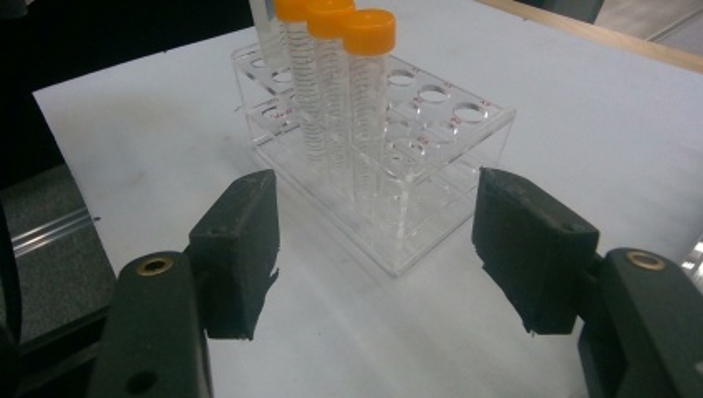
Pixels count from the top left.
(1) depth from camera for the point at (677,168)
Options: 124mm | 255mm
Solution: 255mm
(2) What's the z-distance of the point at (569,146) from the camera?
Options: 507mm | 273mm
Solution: 273mm
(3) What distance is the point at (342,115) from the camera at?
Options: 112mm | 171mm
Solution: 171mm
